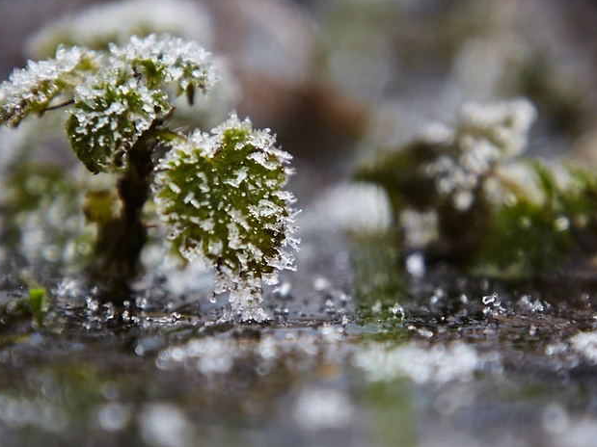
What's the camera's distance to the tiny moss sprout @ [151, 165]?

3.6in

